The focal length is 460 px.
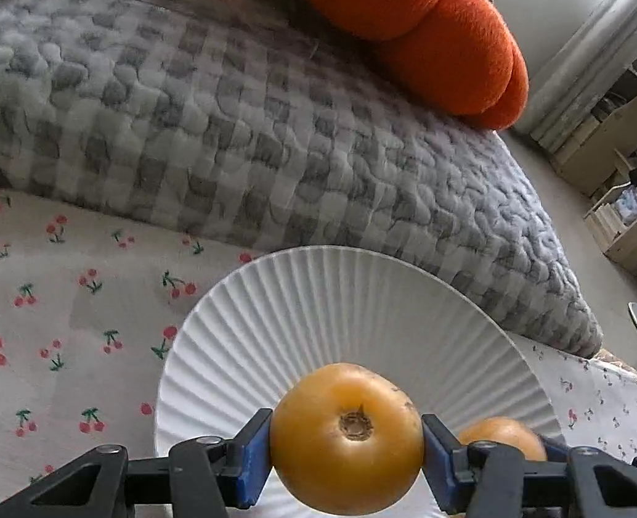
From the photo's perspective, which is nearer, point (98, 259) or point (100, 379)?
point (100, 379)

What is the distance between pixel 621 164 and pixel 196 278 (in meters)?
2.331

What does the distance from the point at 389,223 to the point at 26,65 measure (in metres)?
0.233

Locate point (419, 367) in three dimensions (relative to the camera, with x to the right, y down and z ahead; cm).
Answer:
(5.4, 5.8, 23.8)

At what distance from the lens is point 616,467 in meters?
0.072

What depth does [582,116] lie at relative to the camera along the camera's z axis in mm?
1945

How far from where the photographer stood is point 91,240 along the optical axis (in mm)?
219

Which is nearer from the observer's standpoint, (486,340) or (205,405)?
(205,405)

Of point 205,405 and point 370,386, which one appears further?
point 205,405

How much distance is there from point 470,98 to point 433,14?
8.0 centimetres

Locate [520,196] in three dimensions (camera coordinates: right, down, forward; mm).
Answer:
(166, -56, 355)

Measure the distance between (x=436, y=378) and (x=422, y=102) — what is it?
24.2cm

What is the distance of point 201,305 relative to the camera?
6.99 inches

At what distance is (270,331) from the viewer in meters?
0.200

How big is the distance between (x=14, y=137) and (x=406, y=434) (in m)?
0.233

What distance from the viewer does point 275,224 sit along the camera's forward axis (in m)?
0.257

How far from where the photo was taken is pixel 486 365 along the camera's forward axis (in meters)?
0.243

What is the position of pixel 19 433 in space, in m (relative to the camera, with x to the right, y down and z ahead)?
(-0.123, 0.066, 0.147)

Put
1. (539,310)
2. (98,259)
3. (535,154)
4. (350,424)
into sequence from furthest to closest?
(535,154)
(539,310)
(98,259)
(350,424)

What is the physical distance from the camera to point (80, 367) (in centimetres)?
17.9

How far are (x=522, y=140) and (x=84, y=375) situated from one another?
2347 millimetres

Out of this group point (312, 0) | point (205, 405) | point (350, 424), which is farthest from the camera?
point (312, 0)

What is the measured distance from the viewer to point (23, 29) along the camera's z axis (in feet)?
0.684
